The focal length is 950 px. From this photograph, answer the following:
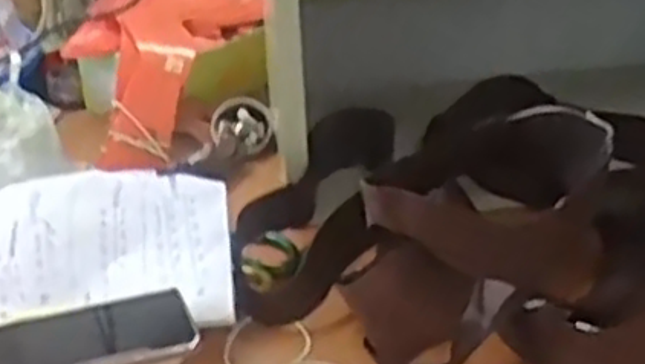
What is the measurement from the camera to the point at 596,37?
1.048m

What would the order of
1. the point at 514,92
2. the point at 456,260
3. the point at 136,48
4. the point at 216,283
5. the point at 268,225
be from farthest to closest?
the point at 136,48 > the point at 514,92 > the point at 268,225 > the point at 216,283 > the point at 456,260

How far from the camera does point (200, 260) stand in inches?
29.13

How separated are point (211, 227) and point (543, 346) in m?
0.263

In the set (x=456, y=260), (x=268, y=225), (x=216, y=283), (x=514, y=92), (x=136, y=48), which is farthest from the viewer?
(x=136, y=48)

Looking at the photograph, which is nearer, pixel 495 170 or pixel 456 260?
pixel 456 260

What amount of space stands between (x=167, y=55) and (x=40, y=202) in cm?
37.3

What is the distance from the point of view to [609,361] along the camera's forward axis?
2.092ft

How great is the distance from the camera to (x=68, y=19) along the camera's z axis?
1.287 m

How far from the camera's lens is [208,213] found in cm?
75.1

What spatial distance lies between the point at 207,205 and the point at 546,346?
0.276 meters

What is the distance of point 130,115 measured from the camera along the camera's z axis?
101.6 cm

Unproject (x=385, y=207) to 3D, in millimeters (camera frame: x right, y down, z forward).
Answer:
(41, 17, 639)

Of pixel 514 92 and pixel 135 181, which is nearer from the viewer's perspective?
pixel 135 181

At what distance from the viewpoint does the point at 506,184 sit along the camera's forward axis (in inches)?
36.59

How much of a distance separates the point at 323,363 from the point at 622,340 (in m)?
0.204

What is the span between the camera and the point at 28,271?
727 mm

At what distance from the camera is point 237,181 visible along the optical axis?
37.51 inches

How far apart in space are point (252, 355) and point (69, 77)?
1.981ft

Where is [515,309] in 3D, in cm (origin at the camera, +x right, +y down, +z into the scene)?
(13.1, 8.7, 66.5)

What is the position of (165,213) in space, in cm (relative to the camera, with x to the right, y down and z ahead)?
(-12.5, 2.5, 75.2)

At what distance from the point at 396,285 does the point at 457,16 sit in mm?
407

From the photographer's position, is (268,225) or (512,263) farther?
(268,225)
